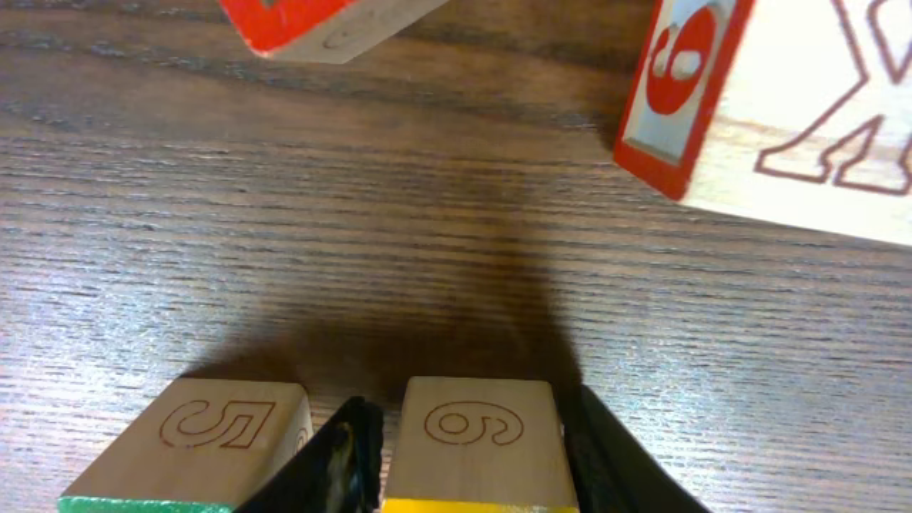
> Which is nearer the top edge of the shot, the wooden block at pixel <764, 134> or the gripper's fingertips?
The wooden block at pixel <764, 134> is closer to the top edge than the gripper's fingertips.
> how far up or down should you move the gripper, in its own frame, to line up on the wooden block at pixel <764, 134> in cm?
Moving 6.3 centimeters up aligns it.
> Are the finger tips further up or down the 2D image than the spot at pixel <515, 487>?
In the 2D image, the finger tips appear further up.
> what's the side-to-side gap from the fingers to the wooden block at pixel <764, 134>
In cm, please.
That's 3.3 centimeters right.
